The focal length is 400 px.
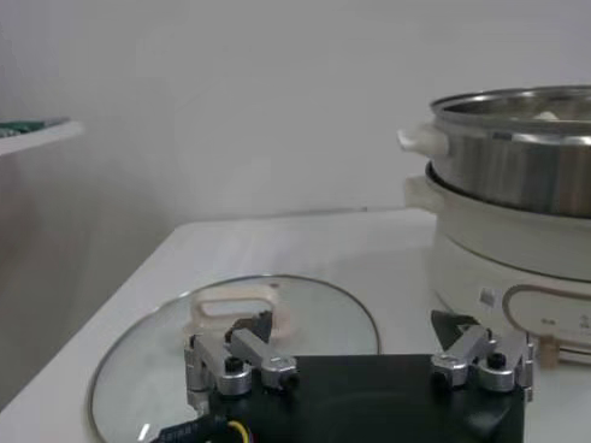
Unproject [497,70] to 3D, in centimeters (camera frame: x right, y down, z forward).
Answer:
(33.6, -25.1, 62.6)

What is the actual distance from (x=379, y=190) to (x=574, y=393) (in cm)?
47.3

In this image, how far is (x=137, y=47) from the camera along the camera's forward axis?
0.678m

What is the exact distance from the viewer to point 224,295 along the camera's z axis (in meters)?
0.393

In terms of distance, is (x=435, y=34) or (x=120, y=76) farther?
(x=120, y=76)

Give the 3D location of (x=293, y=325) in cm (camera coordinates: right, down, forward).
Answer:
(-0.1, 10.4, 39.8)

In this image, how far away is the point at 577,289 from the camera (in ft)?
0.990

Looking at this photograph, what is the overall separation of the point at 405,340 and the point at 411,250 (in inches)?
7.94

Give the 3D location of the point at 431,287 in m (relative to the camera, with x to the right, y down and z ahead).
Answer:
(0.171, 0.082, 0.480)

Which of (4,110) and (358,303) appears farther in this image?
(4,110)

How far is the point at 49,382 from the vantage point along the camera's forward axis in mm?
406

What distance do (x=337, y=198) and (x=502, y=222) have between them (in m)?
0.432

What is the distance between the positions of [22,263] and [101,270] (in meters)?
0.160

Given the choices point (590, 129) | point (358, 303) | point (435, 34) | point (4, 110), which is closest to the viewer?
point (590, 129)

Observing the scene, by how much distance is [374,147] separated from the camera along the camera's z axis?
70.0 cm

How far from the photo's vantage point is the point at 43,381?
40.9cm

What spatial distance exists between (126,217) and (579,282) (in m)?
0.749

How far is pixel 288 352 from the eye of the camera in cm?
40.2

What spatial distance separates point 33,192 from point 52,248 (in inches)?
4.67

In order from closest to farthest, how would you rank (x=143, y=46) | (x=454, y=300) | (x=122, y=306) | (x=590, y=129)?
(x=590, y=129), (x=454, y=300), (x=122, y=306), (x=143, y=46)

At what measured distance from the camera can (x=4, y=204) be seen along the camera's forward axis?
807 millimetres

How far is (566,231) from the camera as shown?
0.289 m

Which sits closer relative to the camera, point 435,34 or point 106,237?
point 435,34
